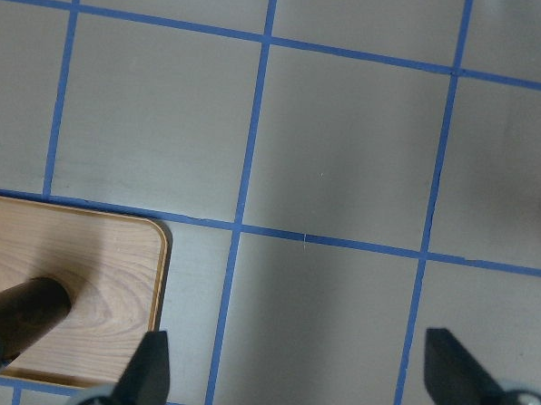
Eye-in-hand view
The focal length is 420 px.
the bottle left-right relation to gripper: left
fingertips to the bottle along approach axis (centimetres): 24.6
